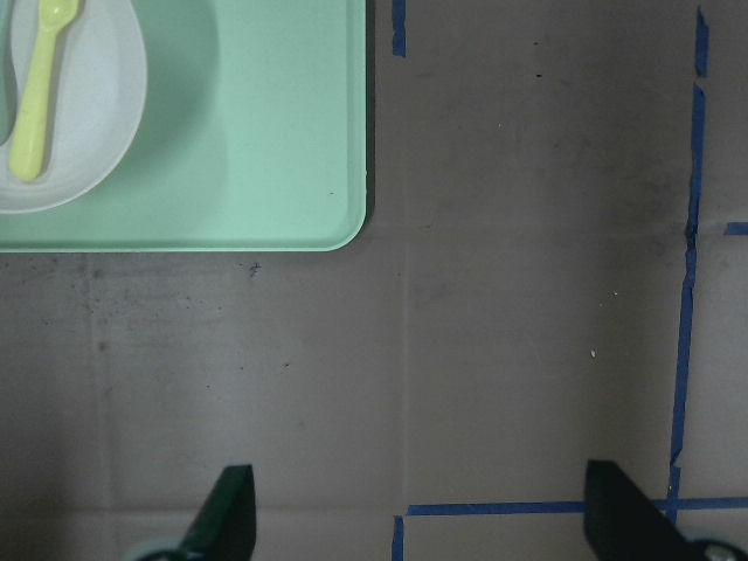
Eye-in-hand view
Do I correct left or right to get aligned with the pale-yellow plastic fork?
1. right 2. left
Answer:
2.
Check whether the plate at <99, 82> sits less than 200 millimetres away from the jaw tips.
1. No 2. Yes
Answer:
1.
How far forward until the jaws are level with the pale-yellow plastic fork?
1. 258 millimetres 2. 127 millimetres
Answer:
1.
